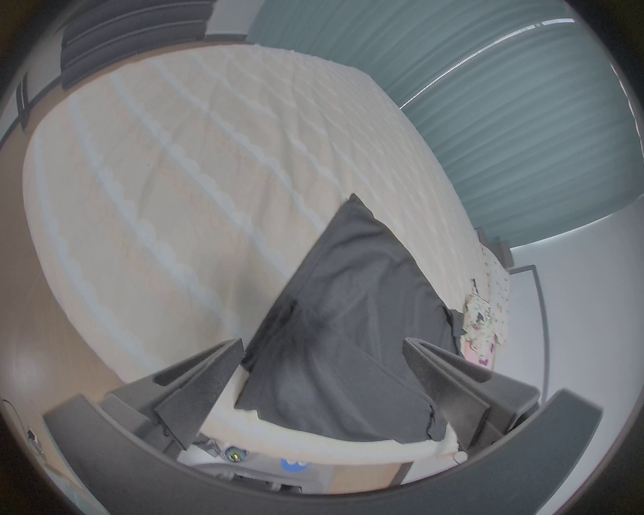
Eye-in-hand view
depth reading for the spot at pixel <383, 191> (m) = 0.337
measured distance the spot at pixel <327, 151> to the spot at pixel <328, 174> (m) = 0.053
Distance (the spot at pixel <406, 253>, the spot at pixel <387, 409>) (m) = 0.263
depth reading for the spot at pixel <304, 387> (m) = 0.148
